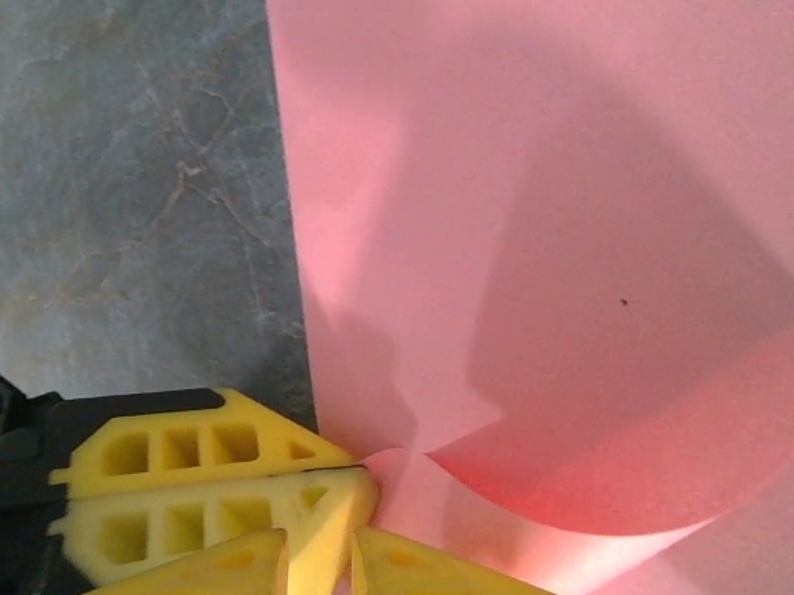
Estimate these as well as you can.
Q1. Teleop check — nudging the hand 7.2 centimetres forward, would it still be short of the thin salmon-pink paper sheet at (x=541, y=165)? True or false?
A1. false

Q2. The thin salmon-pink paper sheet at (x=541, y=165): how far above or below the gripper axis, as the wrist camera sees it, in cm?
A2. up 5.5 centimetres

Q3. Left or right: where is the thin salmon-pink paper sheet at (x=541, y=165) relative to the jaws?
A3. right

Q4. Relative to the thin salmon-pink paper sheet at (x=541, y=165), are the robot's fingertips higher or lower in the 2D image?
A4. lower

